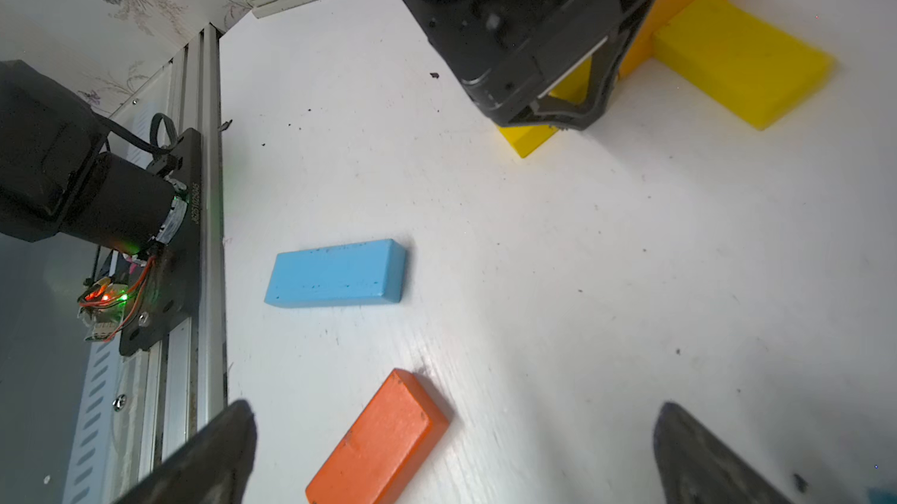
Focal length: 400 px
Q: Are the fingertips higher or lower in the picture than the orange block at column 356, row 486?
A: higher
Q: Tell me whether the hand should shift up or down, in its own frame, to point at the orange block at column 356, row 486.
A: down
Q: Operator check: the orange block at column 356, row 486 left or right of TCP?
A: left
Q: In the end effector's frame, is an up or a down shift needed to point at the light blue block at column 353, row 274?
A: down
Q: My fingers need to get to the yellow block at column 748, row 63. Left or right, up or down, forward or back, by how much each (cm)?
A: right: 12.0 cm, up: 6.1 cm, forward: 10.3 cm
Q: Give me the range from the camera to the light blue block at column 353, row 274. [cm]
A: 20.9 cm
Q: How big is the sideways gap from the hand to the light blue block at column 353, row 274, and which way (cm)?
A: left: 4.9 cm
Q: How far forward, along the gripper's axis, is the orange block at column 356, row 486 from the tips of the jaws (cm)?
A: 3.2 cm
